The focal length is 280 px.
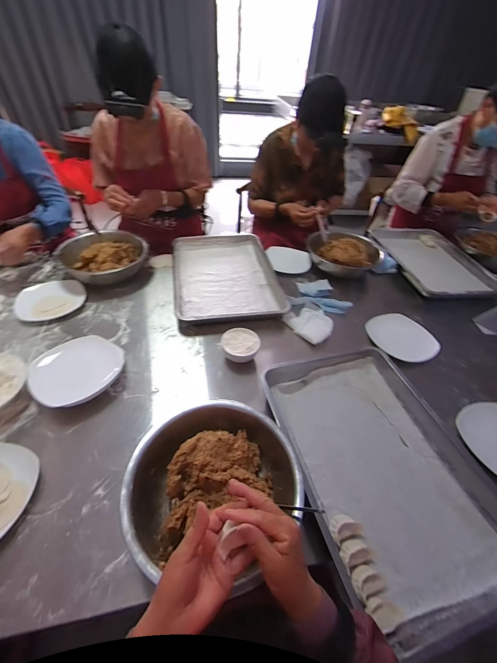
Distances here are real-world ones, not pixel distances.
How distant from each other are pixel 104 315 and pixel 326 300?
669 millimetres

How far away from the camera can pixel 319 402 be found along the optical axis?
64.7 cm

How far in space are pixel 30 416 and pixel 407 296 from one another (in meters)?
1.028

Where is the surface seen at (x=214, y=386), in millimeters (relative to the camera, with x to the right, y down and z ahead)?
(-82, 132, 681)

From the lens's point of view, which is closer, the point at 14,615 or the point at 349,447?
the point at 14,615

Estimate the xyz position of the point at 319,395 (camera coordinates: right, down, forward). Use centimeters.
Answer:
(16.4, 14.8, 65.9)

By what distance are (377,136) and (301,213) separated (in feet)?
4.123

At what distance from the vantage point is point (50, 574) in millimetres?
411

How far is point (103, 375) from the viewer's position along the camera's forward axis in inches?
23.99

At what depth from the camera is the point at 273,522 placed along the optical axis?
0.323 metres

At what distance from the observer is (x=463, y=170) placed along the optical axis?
109.0 centimetres

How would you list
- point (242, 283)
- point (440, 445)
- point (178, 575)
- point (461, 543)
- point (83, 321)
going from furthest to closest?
point (242, 283) > point (83, 321) > point (440, 445) > point (461, 543) > point (178, 575)

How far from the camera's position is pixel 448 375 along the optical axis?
67.2cm

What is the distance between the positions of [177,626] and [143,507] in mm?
190

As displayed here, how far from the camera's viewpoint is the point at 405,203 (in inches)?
47.72

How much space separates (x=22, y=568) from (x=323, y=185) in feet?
4.509

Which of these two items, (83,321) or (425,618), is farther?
(83,321)

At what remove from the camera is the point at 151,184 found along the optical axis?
3.374 ft

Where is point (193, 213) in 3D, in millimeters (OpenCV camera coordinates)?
(-222, -477, 1156)

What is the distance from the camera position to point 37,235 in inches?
35.72

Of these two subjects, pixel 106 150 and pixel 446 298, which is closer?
pixel 446 298

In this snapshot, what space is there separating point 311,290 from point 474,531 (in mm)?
671

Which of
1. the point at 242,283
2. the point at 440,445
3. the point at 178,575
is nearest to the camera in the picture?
the point at 178,575
